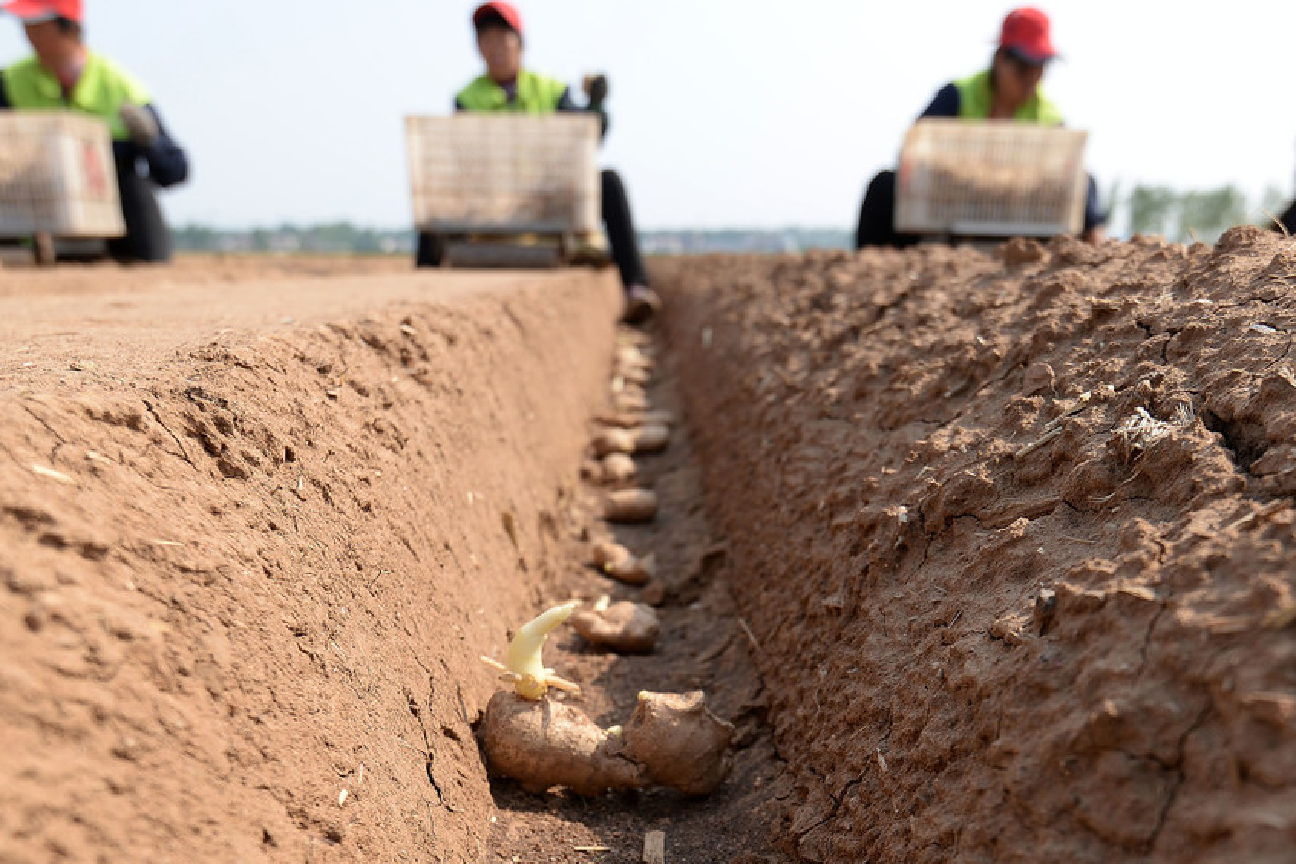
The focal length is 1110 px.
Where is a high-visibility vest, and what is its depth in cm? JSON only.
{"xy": [85, 95], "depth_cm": 274.2}
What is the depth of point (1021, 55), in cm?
251.9
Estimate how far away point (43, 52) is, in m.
2.682
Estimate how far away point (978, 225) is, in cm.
257.7
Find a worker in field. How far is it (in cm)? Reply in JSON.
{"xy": [547, 100], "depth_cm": 290.8}
